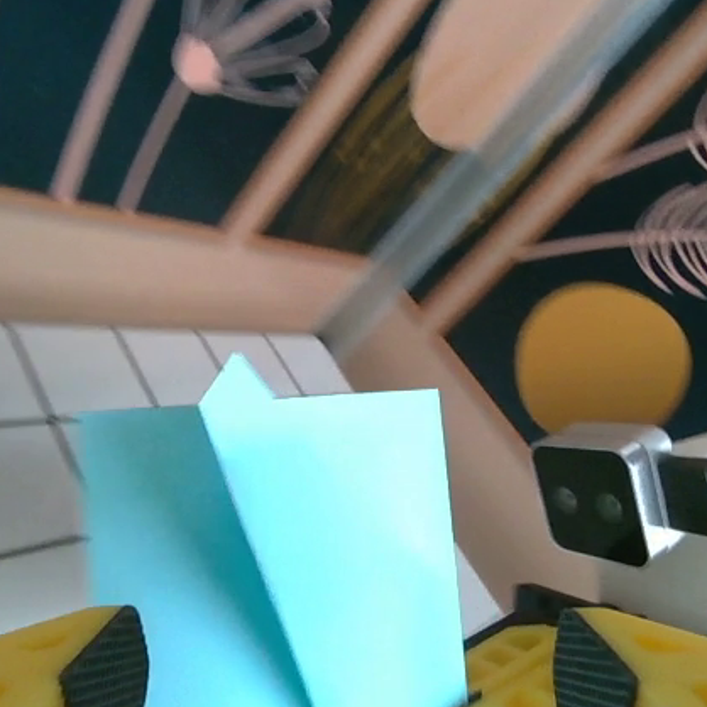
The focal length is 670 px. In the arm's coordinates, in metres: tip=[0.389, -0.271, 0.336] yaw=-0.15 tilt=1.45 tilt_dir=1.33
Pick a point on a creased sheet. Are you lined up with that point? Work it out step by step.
Creased sheet: pixel (312, 545)
Going straight down, the gripper lands: below the picture
Offset right in the picture ≈ 0.013 m
Offset up in the picture ≈ 0.046 m
Picture right, in the arm's axes = (cos(yaw), sin(yaw)) = (cos(-0.15), sin(-0.15)) = (0.989, -0.149)
Picture up, in the arm's axes = (-sin(yaw), cos(yaw)) = (0.149, 0.989)
Move = offset right × picture right + offset up × picture up = 0.013 × (0.989, -0.149) + 0.046 × (0.149, 0.989) = (0.020, 0.044) m
New position = tip + move = (0.389, -0.271) + (0.020, 0.044) = (0.409, -0.227) m
Distance to move = √(0.020² + 0.044²) = 0.048 m
Lined up (within 0.02 m)? 0.048 ≥ 0.02, so no
